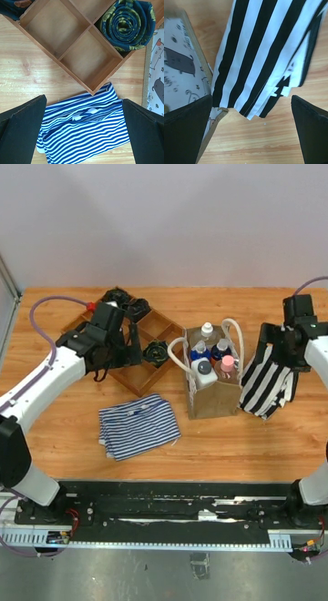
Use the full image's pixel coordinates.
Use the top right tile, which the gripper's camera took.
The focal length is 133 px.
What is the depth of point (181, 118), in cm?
9.0
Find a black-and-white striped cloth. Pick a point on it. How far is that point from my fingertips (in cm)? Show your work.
Where the fingertips would meet: pixel (251, 98), depth ≈ 14.9 cm
Black-and-white striped cloth: pixel (268, 44), depth ≈ 22.7 cm
Ahead = object depth - fingertip depth = 22.7 - 14.9 = 7.8 cm
Right of the fingertips ≈ 2.6 cm
Down from the fingertips ≈ -8.2 cm
Distance = √(ahead² + right² + down²) = √(7.8² + 2.6² + (-8.2)²) = 11.6 cm
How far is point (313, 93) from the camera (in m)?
0.269
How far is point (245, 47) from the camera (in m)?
0.232
